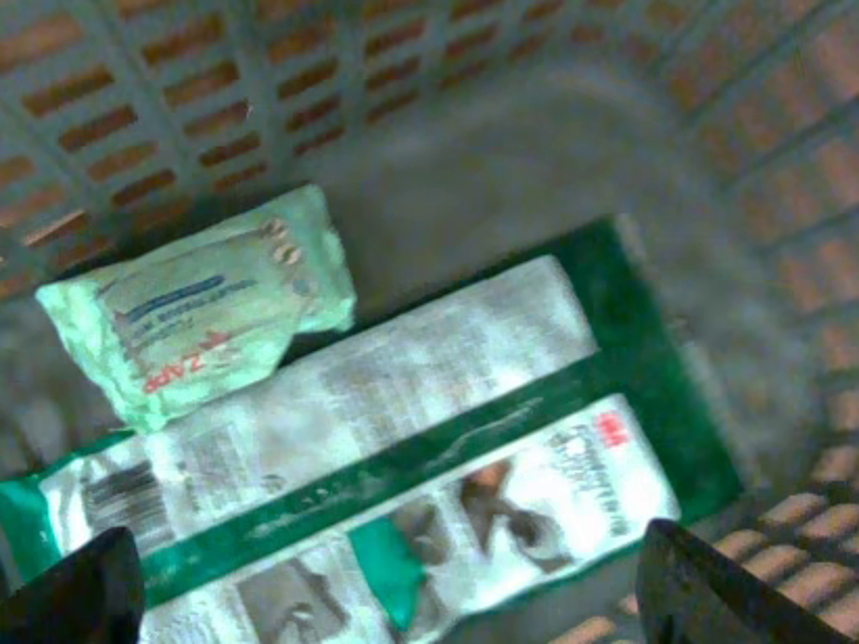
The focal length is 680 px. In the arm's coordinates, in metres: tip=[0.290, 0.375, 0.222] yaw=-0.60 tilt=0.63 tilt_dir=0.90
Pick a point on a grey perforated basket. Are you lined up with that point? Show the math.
Grey perforated basket: at (9, 109)
Going straight down, the gripper lands at: (370, 481)
Gap right in the image ≈ -0.105 m
Gap up in the image ≈ 0.107 m
Image right, in the arm's axes = (cos(yaw), sin(yaw)) = (cos(-0.60), sin(-0.60)) = (0.825, -0.565)
Image up, in the arm's axes = (-sin(yaw), cos(yaw)) = (0.565, 0.825)
Move = gap right × image right + gap up × image up = -0.105 × (0.825, -0.565) + 0.107 × (0.565, 0.825) = (-0.026, 0.148) m
Goal = tip + move = (0.290, 0.375) + (-0.026, 0.148) = (0.264, 0.523) m
Distance to move = √((-0.026)² + 0.148²) = 0.150 m
Lined up (within 0.02 m)? 0.150 ≥ 0.02, so no
